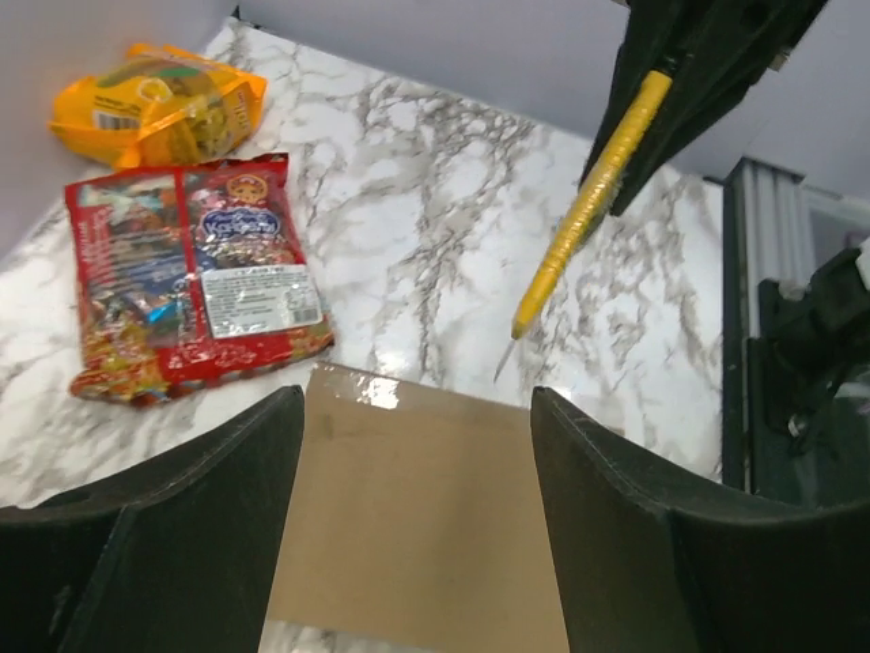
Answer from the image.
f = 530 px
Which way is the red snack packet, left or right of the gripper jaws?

left

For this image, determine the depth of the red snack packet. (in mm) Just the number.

463

